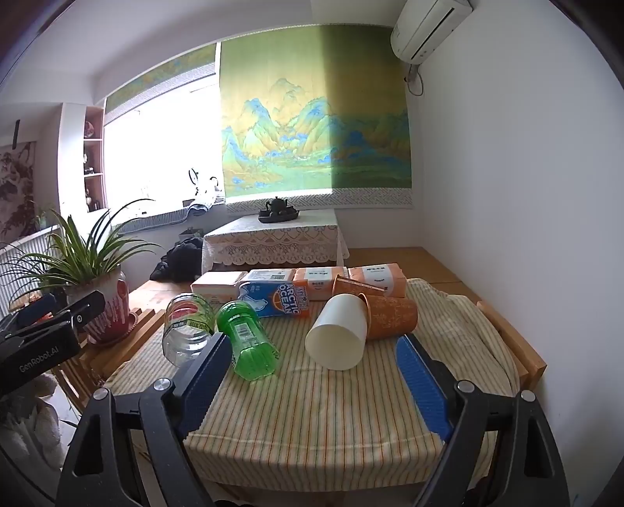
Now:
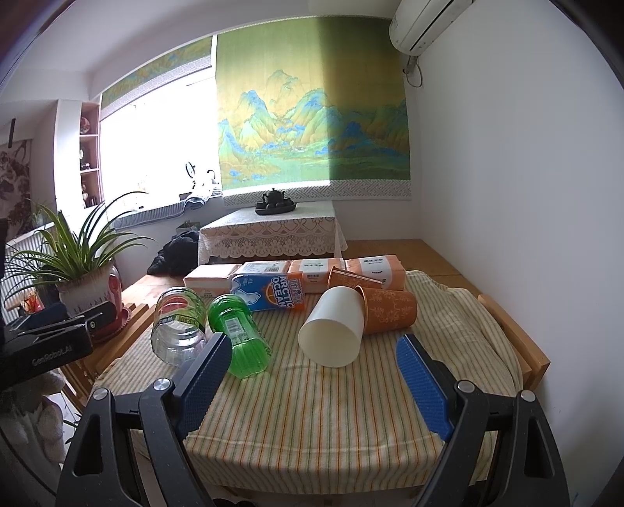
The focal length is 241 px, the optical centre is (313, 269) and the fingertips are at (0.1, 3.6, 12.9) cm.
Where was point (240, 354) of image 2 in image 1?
[249, 358]
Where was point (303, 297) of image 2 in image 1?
[308, 304]
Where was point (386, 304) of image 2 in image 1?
[388, 310]
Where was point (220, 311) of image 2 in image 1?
[230, 317]
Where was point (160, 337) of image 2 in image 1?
[170, 341]
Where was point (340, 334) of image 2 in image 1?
[345, 338]
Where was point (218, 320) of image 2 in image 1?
[227, 325]
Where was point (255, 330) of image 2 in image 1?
[264, 335]
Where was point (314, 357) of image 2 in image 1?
[319, 360]
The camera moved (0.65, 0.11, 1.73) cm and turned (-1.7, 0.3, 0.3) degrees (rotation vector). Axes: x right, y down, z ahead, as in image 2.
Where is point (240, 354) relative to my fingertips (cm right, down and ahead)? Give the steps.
Match in image 1: (249, 358)
Lens distortion: small
Without the rotation = (249, 358) rotated by (1.7, -0.3, -0.3) degrees = (249, 350)
Shift in x = 249 − 240 = 9 px, too small to triangulate
Estimated depth ≈ 25.0 cm
Right of the camera ≈ -8.1 cm
Down from the camera ≈ 9.5 cm
From the fingertips = (right, down, depth) − fingertips = (-8.1, 9.5, 25.0) − (0.1, 3.6, 12.9) = (-8.2, 5.9, 12.1) cm
Between the fingers? no
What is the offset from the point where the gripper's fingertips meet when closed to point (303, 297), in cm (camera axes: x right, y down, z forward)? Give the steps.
Match in image 1: (308, 304)
Lens distortion: small
Without the rotation = (308, 304) rotated by (1.7, -0.3, -0.3) degrees = (307, 297)
Shift in x = 307 − 303 = 4 px, too small to triangulate
Estimated depth ≈ 38.5 cm
Right of the camera = (x − centre x) × depth / focal length = (303 − 313) × 38.5 / 241 = -1.6 cm
Down from the camera = (y − centre y) × depth / focal length = (297 − 269) × 38.5 / 241 = 4.5 cm
From the fingertips = (right, down, depth) − fingertips = (-1.6, 4.5, 38.5) − (0.1, 3.6, 12.9) = (-1.7, 0.9, 25.6) cm
Between the fingers? no
